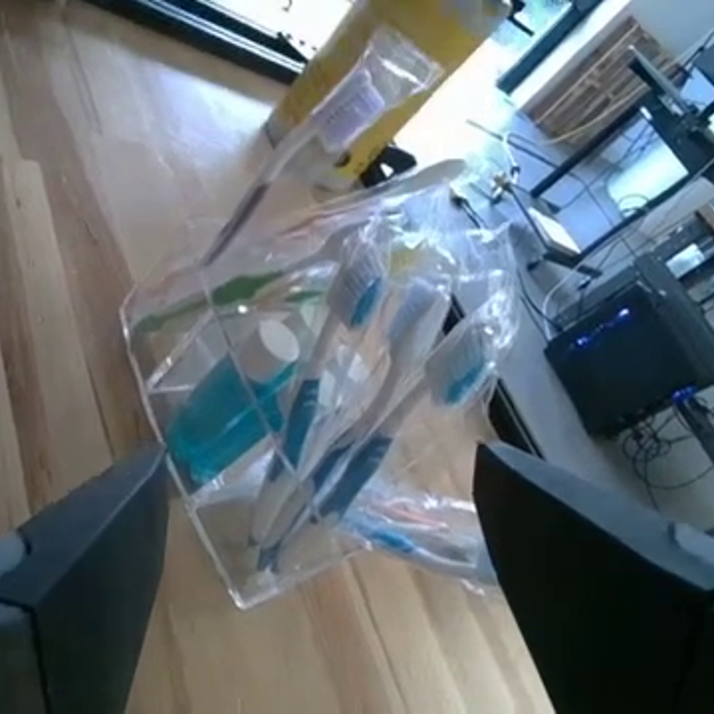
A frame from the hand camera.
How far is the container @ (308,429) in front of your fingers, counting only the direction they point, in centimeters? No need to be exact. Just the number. 14
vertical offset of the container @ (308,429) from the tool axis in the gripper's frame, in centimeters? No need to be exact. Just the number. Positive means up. -7
